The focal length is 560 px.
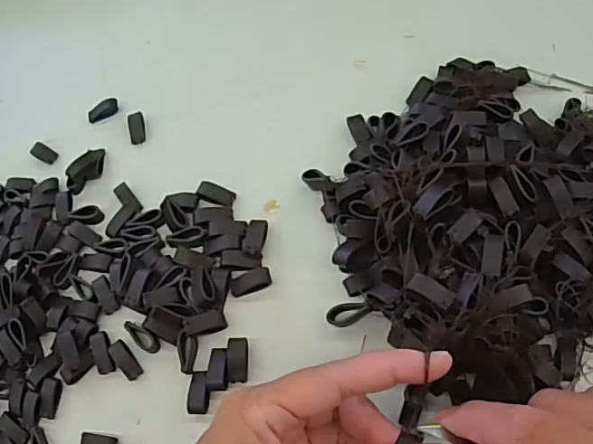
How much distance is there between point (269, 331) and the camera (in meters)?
0.289

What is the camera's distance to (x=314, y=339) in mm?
283

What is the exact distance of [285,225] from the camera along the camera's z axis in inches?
12.48

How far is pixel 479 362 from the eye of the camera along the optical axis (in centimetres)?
24.1

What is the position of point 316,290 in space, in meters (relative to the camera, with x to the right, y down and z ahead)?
(0.011, 0.036, 0.295)

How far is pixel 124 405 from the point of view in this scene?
0.280 metres

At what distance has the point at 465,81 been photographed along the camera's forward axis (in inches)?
12.91

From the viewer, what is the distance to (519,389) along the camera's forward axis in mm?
238

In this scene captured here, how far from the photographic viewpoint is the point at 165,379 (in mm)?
284

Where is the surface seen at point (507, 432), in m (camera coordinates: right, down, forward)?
(0.078, 0.075, 0.182)

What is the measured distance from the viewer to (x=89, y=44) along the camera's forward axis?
42.4cm

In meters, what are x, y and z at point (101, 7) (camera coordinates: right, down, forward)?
(-0.170, -0.197, 0.446)
